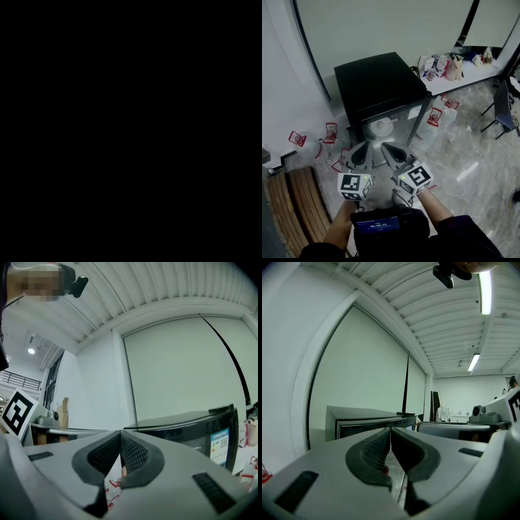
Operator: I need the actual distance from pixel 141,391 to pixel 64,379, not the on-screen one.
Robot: Roughly 187.9 centimetres.
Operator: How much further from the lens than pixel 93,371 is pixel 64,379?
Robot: Roughly 37.7 centimetres.
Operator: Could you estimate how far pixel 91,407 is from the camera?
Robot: Roughly 101.2 centimetres.
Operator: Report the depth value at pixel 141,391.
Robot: Roughly 95.3 centimetres.
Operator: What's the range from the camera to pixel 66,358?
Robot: Roughly 179.2 centimetres.
